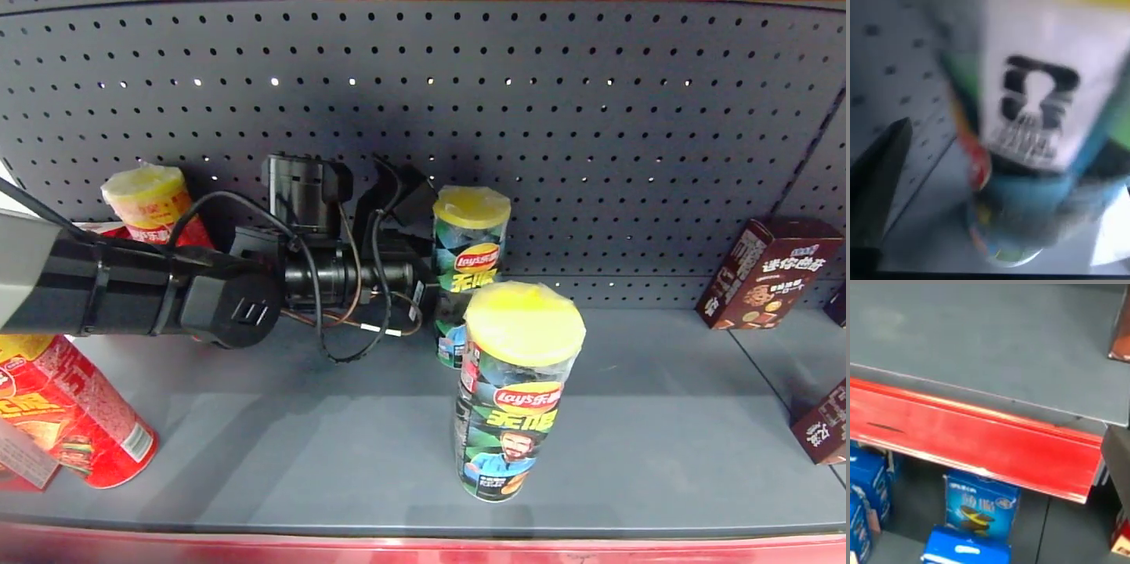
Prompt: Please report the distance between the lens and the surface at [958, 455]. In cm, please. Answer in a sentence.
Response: In this image, the depth of the surface at [958, 455] is roughly 25.7 centimetres.

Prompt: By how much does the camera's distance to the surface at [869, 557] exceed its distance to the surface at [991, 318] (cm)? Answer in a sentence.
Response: Taking the surface at [991, 318] as the reference, the surface at [869, 557] is farther away by 28.2 centimetres.

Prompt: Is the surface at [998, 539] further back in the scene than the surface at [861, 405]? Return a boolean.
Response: True

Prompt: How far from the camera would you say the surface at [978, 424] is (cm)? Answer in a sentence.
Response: The picture puts the surface at [978, 424] at a depth of 24.5 centimetres.

